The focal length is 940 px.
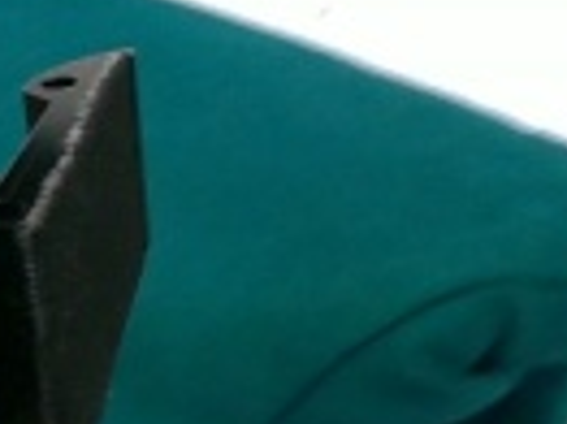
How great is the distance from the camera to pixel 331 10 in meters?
0.19

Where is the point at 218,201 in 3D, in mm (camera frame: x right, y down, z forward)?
(-11, -2, 162)

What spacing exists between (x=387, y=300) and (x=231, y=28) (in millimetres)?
72

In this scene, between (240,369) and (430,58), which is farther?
(430,58)

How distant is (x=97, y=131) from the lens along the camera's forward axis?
9.4 cm

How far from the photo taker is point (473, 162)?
15.9 centimetres

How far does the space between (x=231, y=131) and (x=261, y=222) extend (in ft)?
0.07

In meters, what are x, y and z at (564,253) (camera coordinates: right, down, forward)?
(0.042, 0.006, 0.141)

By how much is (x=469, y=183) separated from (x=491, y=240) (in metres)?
0.01

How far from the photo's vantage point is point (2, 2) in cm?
20.0

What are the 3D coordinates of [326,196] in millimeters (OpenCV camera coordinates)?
(7, -3, 159)

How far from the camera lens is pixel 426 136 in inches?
6.46

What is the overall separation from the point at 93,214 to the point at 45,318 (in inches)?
0.61

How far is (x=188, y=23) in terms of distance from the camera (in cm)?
18.7

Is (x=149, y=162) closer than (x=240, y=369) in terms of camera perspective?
No

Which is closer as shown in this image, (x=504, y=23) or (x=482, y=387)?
(x=482, y=387)

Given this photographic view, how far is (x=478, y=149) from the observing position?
16.1 centimetres

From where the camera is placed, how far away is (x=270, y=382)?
136 millimetres

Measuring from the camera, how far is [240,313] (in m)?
0.14

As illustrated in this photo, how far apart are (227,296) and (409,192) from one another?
3.5cm

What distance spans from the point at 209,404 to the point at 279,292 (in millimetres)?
21
